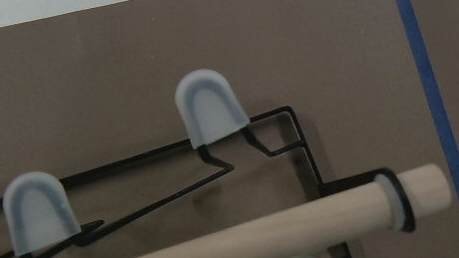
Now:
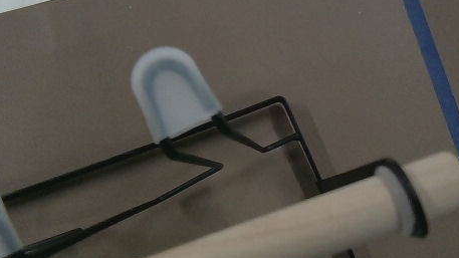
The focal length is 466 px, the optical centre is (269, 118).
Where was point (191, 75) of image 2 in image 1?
[224, 93]
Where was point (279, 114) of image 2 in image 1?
[286, 122]
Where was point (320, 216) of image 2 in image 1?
[330, 212]
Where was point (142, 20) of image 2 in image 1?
[163, 31]
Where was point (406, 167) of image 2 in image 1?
[399, 175]
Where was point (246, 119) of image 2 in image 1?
[255, 126]
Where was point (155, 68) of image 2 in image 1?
[196, 87]
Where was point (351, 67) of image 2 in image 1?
[353, 82]
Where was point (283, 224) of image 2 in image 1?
[301, 217]
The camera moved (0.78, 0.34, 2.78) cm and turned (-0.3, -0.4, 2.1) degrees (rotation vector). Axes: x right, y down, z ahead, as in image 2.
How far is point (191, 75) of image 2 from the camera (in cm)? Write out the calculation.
Match in image 1: (224, 93)
Lens distortion: small
Without the rotation = (224, 93) rotated by (0.3, 0.4, -2.1) degrees = (226, 92)
Parallax in x = 226 − 191 = 35 px
Pixels from centre = 226 − 269 = -43 px
Depth = (focal length × move right − pixels from centre × move ahead) ÷ parallax = (466 × 0.78 − (-43) × 2.78) ÷ 35 = (363.48 − (-119.54)) ÷ 35 = 483.02 ÷ 35 = 13.8 cm
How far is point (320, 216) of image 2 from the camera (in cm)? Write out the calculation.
Match in image 1: (330, 212)
Lens distortion: small
Without the rotation = (330, 212) rotated by (0.3, 0.4, -2.1) degrees = (337, 207)
Parallax in x = 337 − 320 = 17 px
Pixels from centre = 337 − 269 = 68 px
Depth = (focal length × move right − pixels from centre × move ahead) ÷ parallax = (466 × 0.78 − 68 × 2.78) ÷ 17 = (363.48 − 189.04) ÷ 17 = 174.44 ÷ 17 = 10.3 cm
